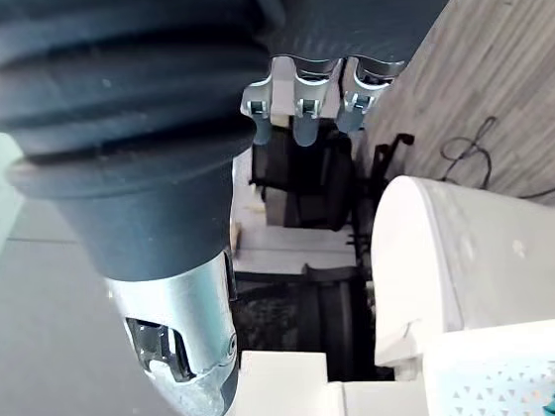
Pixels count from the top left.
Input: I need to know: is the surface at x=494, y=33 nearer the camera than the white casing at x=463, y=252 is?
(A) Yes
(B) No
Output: (B) No
